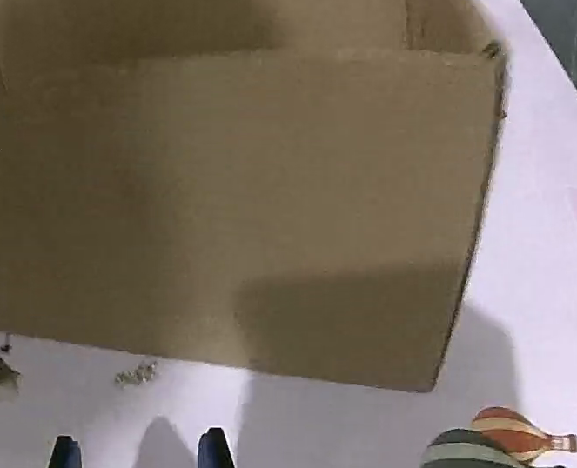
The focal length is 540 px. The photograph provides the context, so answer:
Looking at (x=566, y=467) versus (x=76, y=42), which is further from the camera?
(x=76, y=42)

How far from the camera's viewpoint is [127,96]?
10.6cm

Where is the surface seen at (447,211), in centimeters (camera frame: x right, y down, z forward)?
(3.6, -0.6, 11.6)

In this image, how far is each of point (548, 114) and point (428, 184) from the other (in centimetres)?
23.6

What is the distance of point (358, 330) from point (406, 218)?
4.4 centimetres

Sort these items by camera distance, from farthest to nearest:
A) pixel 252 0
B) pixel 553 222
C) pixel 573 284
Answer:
1. pixel 252 0
2. pixel 553 222
3. pixel 573 284

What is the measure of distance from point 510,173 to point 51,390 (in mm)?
229

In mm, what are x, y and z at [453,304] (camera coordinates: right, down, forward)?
(44, 17, 136)

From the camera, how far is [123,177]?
4.84 inches

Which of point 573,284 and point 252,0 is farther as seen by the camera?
point 252,0

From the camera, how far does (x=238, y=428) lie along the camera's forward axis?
0.16 metres

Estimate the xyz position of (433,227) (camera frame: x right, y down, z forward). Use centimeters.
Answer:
(3.3, -0.2, 12.0)

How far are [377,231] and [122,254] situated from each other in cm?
7.0

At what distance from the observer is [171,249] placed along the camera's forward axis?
139 millimetres

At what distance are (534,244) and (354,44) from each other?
15.3 cm

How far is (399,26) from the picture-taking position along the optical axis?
292 mm

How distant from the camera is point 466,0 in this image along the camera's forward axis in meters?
0.11

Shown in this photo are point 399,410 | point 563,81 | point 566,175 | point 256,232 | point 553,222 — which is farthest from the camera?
point 563,81

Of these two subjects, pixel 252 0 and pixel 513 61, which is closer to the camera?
pixel 252 0

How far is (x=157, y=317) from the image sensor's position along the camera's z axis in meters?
0.16

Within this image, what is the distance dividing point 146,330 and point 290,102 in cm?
10.0

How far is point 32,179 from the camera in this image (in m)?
0.13

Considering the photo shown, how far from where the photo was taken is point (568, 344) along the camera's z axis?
0.575 feet
